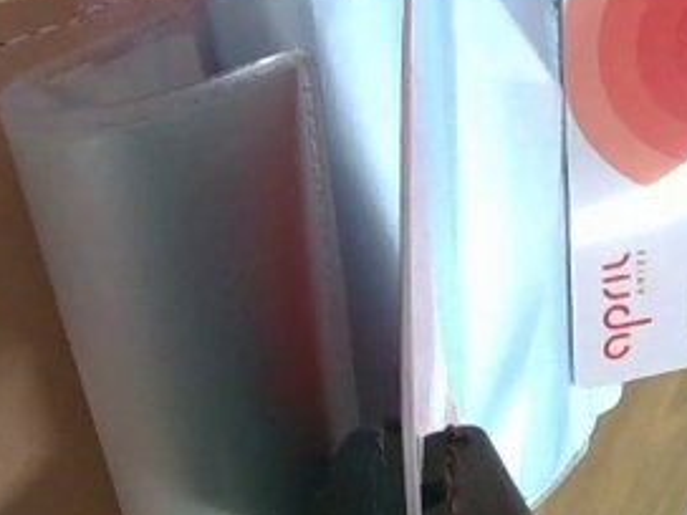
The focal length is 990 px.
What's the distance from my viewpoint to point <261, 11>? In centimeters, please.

10.6 centimeters

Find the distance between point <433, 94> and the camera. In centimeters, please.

12.9 centimeters

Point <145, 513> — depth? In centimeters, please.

10.5 centimeters

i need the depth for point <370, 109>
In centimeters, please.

11.9 centimeters

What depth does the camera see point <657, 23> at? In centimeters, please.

14.1 centimeters

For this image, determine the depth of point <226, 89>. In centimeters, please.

9.3 centimeters

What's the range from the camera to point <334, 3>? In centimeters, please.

11.1 centimeters

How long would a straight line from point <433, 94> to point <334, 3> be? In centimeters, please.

2.3 centimeters

